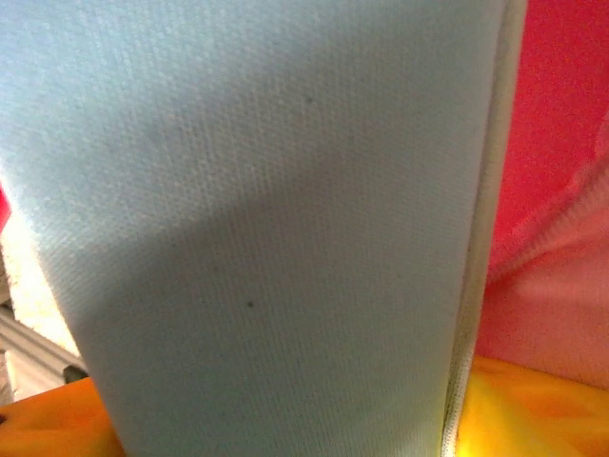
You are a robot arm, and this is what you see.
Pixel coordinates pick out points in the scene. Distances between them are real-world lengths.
From pixel (508, 419), how far is pixel (419, 208)?
about 38 millimetres

Please report the distance between the lens and pixel (419, 208).
about 55 millimetres

How far into the scene is pixel (238, 176), counting from the camera?
about 48 millimetres

How far off is pixel (6, 341) from whoever took this picture?
about 567 millimetres

At what distance from the camera does pixel (508, 419) appear?
about 60 millimetres

What's the z-distance of pixel (476, 272) from the camera?
about 65 millimetres

Give the 3D distance separating pixel (6, 341) and pixel (371, 395).
about 708 millimetres

